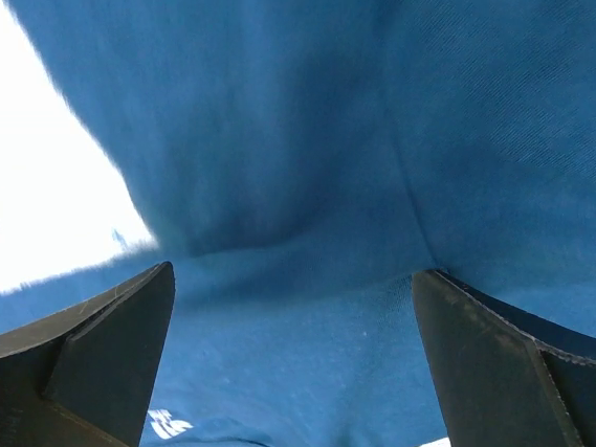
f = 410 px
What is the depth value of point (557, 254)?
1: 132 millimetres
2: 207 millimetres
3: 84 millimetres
1

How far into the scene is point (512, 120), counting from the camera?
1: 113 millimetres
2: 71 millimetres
1

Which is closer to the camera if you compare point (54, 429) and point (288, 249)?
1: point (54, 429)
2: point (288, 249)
1

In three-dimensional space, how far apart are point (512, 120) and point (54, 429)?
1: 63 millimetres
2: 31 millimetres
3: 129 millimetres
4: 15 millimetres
3

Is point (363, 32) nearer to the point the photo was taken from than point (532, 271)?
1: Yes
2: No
1

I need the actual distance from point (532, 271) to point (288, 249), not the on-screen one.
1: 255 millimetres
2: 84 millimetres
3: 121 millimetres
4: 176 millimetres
2

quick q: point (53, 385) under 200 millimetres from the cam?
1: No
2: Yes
2

